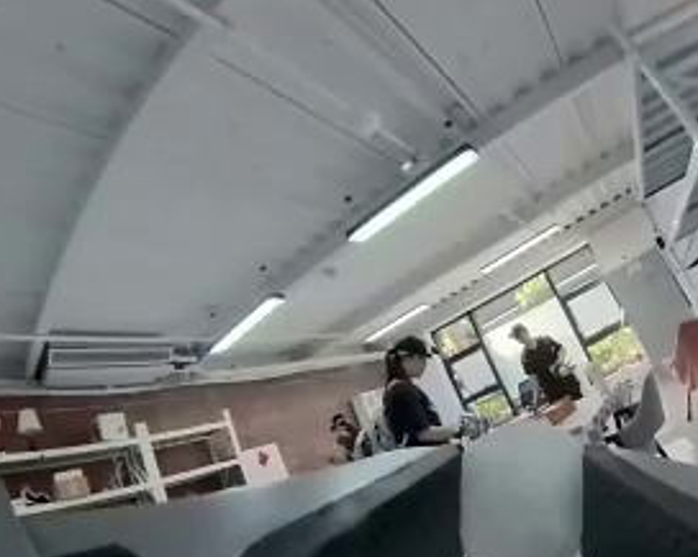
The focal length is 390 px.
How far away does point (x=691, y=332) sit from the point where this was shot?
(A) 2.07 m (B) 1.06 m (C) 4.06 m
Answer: A
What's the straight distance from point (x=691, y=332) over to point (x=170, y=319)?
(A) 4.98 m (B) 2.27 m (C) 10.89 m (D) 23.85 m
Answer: A
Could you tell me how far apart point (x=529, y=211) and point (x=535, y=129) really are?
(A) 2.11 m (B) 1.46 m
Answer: B
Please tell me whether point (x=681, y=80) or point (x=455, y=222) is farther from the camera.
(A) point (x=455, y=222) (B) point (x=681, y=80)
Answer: A
